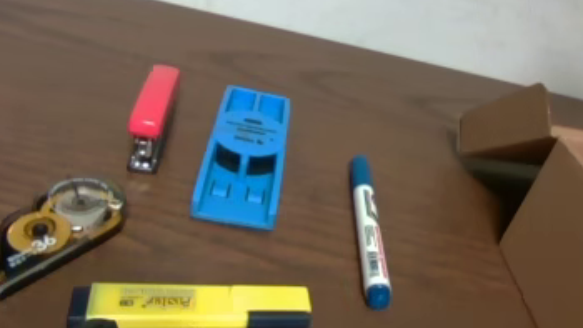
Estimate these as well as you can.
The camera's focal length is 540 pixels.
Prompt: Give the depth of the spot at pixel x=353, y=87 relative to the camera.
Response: 54 cm.

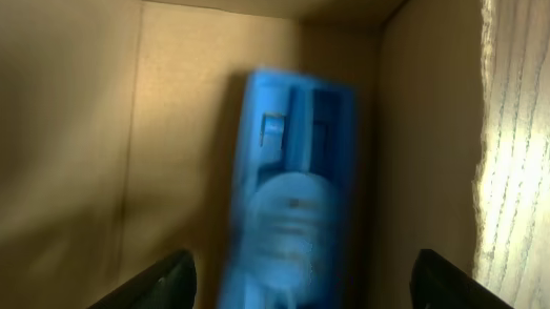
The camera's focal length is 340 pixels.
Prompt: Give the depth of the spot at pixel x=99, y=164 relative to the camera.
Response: 16 cm.

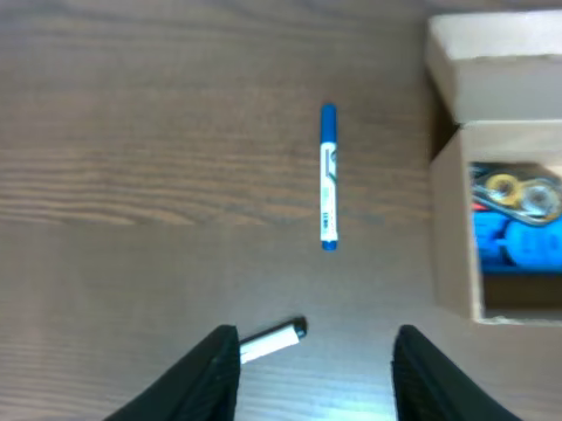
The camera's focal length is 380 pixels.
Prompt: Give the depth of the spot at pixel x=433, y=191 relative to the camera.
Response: 35 cm.

